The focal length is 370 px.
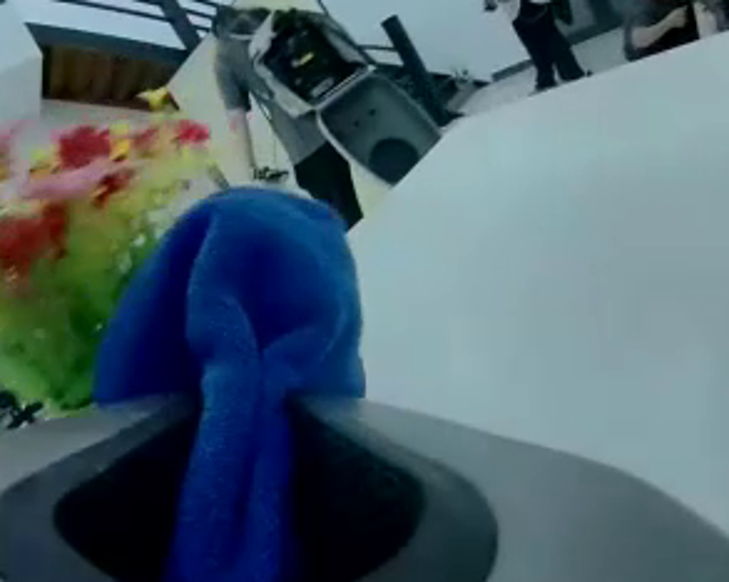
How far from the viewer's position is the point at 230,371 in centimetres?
9.2

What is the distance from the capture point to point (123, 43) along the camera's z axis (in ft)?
8.008

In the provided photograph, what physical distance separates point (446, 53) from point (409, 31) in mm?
574

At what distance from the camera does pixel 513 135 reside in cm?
39.4

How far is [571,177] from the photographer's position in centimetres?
27.7

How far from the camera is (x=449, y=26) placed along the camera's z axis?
408.3 centimetres

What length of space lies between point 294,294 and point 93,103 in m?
4.835

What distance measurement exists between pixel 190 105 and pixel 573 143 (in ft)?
10.614

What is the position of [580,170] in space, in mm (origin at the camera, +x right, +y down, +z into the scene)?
(169, -83, 275)

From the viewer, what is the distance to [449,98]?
13.587 feet

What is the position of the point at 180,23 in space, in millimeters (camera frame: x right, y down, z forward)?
(-1668, -2585, 2721)

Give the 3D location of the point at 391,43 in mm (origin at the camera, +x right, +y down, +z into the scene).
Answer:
(441, -2676, 3666)

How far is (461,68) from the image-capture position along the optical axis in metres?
4.425

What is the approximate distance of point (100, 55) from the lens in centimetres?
242.6

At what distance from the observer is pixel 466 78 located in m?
4.459
